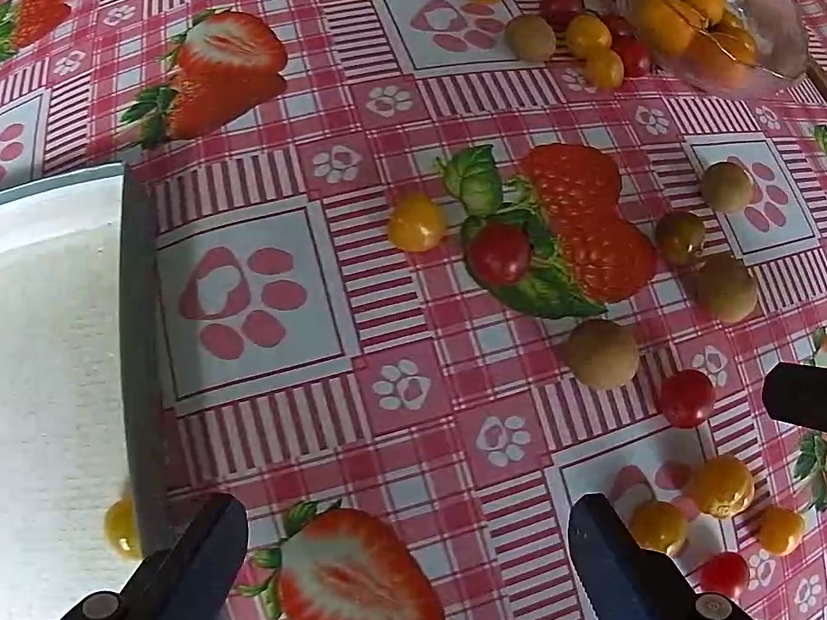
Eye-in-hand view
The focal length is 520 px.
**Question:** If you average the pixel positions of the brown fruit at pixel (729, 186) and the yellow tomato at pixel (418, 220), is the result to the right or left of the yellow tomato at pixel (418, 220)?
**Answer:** right

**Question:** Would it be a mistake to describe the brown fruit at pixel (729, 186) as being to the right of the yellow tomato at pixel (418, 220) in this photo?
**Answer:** no

